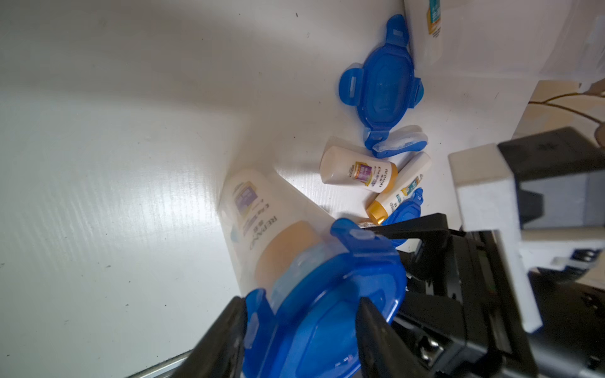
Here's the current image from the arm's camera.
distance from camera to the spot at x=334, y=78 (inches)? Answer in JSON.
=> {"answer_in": 8.2}
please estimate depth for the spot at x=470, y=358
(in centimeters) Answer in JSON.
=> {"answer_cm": 11.5}
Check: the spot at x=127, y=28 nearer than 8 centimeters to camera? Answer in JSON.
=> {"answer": false}
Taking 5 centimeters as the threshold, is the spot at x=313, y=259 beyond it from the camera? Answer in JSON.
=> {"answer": true}
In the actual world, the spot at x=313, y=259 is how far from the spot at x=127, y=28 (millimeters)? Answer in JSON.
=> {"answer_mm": 166}
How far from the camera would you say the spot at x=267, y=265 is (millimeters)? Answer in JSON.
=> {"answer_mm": 99}
